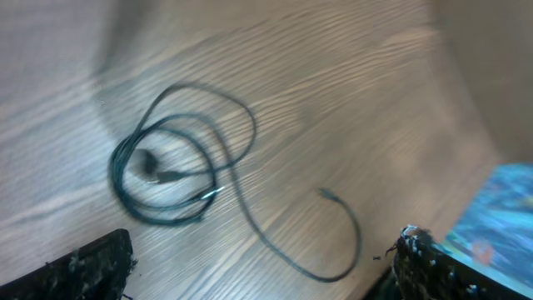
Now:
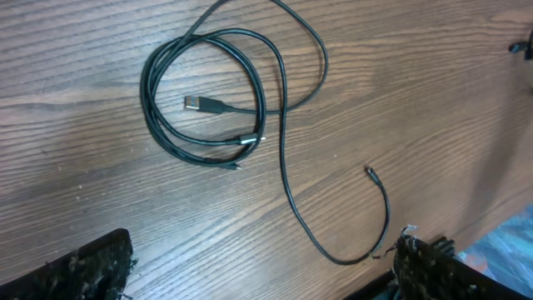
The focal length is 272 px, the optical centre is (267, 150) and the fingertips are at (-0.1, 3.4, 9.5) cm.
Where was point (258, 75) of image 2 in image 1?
[201, 143]
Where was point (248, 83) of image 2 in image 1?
[195, 151]
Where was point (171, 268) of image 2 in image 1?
out of view
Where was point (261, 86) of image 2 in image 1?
[206, 151]
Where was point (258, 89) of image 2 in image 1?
[205, 154]
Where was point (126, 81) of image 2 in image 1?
[96, 179]
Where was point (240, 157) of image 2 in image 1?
[205, 211]
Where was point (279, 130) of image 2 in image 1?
[233, 180]
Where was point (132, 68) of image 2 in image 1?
[99, 168]
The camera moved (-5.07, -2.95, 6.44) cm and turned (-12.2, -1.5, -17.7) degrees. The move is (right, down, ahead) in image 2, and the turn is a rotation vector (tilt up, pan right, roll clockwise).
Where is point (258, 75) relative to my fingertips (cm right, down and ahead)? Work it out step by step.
In image 1: (201, 143)
Lens distortion: small
Corrected for the turn = (201, 143) rotated by (12.2, 1.5, 17.7) degrees = (221, 65)
Parallax in x = 221 - 258 = -37 px
Pixels from centre = 221 - 267 = -46 px
Depth = (focal length * move right - pixels from centre * move ahead) / parallax = (272 * (-5.07) - (-46) * 6.44) / (-37) = (-1379.04 - (-296.24)) / (-37) = -1082.8 / (-37) = 29.3 cm
Right of the camera = (x - centre x) * depth / focal length = (258 - 267) * 29.3 / 272 = -1.0 cm
Down from the camera = (y - centre y) * depth / focal length = (75 - 150) * 29.3 / 272 = -8.1 cm
From the fingertips = (right, down, depth) - fingertips = (-1.0, -8.1, 29.3) - (-0.1, 3.4, 9.5) = (-0.9, -11.5, 19.8) cm
Between the fingers? no
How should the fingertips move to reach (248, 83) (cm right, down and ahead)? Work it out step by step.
In image 1: (195, 151)
Lens distortion: small
Corrected for the turn = (195, 151) rotated by (12.2, 1.5, 17.7) degrees = (213, 72)
Parallax in x = 213 - 248 = -35 px
Pixels from centre = 213 - 267 = -54 px
Depth = (focal length * move right - pixels from centre * move ahead) / parallax = (272 * (-5.07) - (-54) * 6.44) / (-35) = (-1379.04 - (-347.76)) / (-35) = -1031.28 / (-35) = 29.5 cm
Right of the camera = (x - centre x) * depth / focal length = (248 - 267) * 29.5 / 272 = -2.1 cm
Down from the camera = (y - centre y) * depth / focal length = (83 - 150) * 29.5 / 272 = -7.3 cm
From the fingertips = (right, down, depth) - fingertips = (-2.1, -7.3, 29.5) - (-0.1, 3.4, 9.5) = (-2.0, -10.7, 20.0) cm
Between the fingers? no
